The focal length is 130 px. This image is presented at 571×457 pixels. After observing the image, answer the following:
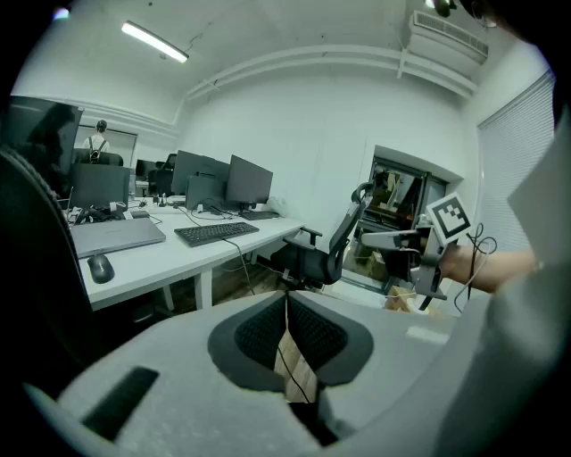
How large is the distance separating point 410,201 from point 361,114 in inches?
49.59

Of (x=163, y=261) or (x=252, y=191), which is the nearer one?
(x=163, y=261)

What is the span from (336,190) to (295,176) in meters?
0.52

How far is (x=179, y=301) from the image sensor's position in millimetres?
888

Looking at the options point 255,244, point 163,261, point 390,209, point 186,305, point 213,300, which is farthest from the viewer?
point 390,209

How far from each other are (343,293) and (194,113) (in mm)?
4706

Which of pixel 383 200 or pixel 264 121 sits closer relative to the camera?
pixel 383 200

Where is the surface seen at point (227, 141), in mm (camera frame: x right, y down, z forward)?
(-980, -1428, 1959)

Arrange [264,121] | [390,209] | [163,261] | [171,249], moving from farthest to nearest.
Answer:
[264,121] → [390,209] → [171,249] → [163,261]

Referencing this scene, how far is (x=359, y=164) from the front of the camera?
130.5 centimetres

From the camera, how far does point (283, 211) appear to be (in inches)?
59.19

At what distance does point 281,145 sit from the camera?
162.7 cm

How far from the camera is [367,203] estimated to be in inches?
35.62

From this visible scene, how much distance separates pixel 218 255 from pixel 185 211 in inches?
21.79

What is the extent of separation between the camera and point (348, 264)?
84.78 inches

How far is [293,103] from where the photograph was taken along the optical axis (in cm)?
151.2

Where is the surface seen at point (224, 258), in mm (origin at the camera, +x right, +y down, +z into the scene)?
(-239, 128, 490)

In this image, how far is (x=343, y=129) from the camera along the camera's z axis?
1.33m

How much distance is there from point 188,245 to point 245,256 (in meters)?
1.48

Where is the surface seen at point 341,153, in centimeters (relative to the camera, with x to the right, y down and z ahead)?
(63.4, -83.2, 136.8)

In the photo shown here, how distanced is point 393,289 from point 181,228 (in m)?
1.92

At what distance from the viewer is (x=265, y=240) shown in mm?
737

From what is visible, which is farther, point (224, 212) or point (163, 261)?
point (224, 212)
